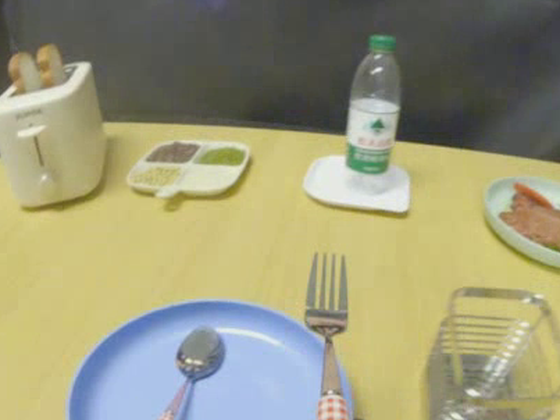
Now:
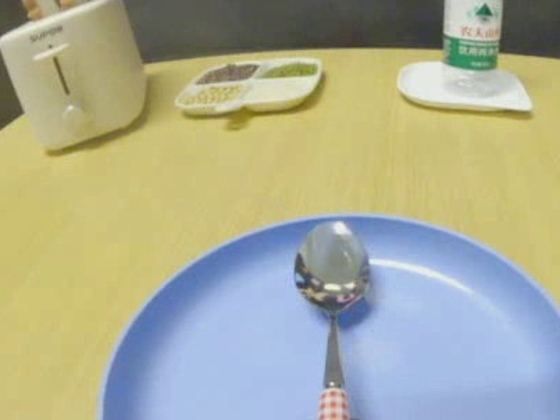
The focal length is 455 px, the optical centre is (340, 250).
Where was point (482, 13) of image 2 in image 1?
[376, 126]
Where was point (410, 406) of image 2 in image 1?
out of view
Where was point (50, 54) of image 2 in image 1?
[31, 133]
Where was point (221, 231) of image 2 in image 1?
[150, 300]
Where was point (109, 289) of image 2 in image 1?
[70, 336]
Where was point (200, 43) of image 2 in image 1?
[157, 107]
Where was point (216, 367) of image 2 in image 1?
[137, 396]
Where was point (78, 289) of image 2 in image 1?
[49, 333]
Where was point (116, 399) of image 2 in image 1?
[77, 410]
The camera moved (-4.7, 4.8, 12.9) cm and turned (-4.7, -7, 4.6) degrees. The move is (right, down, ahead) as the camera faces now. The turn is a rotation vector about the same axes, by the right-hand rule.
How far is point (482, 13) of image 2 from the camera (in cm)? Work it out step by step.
Same point in image 1: (376, 126)
Lens distortion: too large to triangulate
Depth by eye ~ 38.2 cm
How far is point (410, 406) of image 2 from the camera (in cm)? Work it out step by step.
Same point in image 1: out of view, so can't triangulate
Depth by eye ~ 18.4 cm
